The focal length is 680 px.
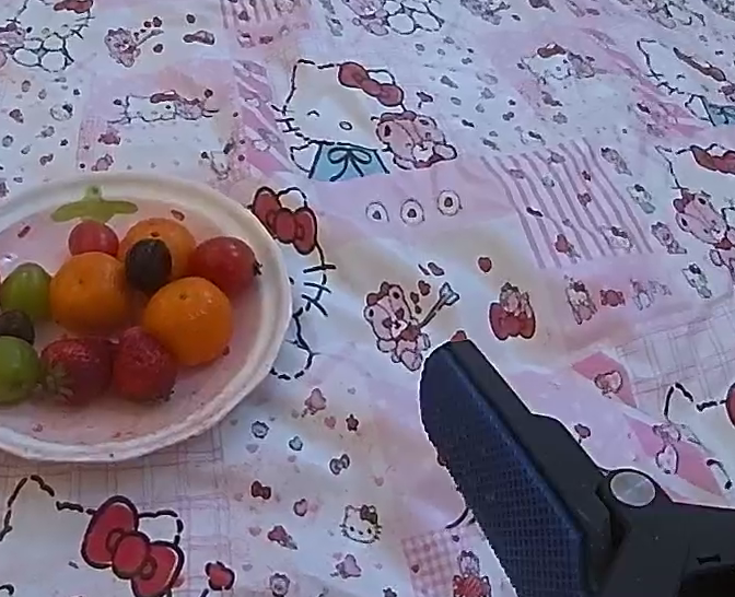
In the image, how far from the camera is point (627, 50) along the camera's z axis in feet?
1.793

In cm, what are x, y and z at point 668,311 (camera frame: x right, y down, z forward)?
(17.1, 1.5, 35.2)

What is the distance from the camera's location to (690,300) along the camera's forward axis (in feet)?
1.171

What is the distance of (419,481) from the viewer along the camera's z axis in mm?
279

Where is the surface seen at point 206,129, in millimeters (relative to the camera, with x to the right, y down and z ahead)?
(-109, -115, 440)

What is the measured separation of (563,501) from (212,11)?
0.561 meters

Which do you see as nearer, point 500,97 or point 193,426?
point 193,426

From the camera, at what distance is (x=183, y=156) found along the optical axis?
41.4 centimetres

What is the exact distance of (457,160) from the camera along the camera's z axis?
422mm

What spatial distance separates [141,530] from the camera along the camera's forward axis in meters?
0.267

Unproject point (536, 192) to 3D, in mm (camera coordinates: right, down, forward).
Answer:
(106, -59, 404)

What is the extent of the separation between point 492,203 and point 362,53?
0.637 feet

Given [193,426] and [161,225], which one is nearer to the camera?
[193,426]

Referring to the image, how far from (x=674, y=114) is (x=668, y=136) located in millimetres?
36

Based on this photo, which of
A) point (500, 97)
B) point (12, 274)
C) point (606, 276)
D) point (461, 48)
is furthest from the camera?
point (461, 48)

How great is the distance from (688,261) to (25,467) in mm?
372

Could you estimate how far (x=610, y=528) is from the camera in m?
0.082

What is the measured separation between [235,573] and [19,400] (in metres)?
0.137

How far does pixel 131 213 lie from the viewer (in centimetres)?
38.3

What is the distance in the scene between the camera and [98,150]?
40.7cm

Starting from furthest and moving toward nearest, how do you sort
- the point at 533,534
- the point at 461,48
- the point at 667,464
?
the point at 461,48, the point at 667,464, the point at 533,534

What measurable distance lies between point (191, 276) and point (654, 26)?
519mm

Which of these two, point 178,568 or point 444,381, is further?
point 178,568
